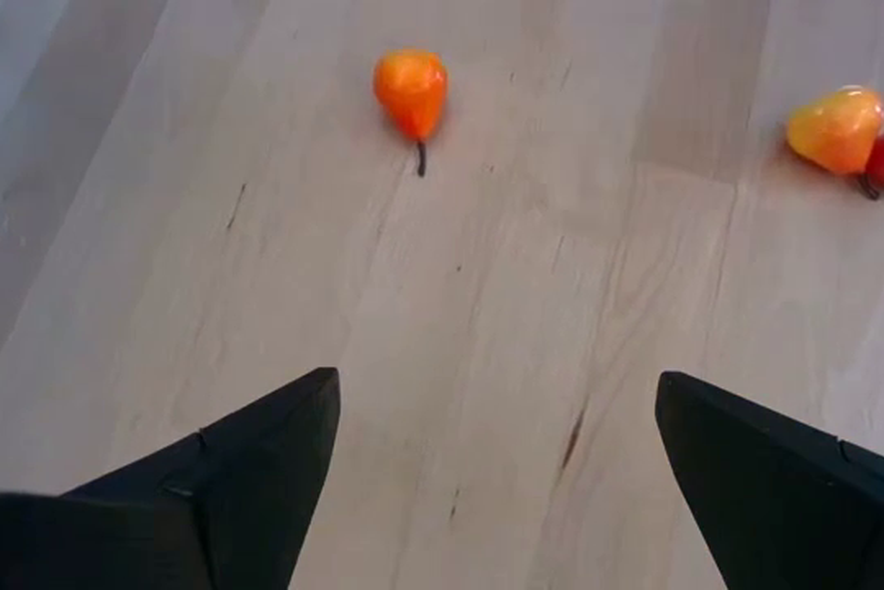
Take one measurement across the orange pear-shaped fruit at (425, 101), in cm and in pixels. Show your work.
Real span ≈ 2.5 cm
Endpoints: (395, 119), (446, 90)
Span in the image = √((446 - 395)² + (119 - 90)²) = 59 px
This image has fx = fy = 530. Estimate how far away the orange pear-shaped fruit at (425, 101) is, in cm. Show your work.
Depth = focal length · real span / span in the image = 530 · 2.5 / 59 = 22.5 cm
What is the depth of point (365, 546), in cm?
19.9
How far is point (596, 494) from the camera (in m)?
0.201
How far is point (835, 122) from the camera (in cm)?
20.4
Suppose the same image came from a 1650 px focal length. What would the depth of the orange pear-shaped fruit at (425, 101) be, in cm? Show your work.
Depth = focal length · real span / span in the image = 1650 · 2.5 / 59 = 69.9 cm
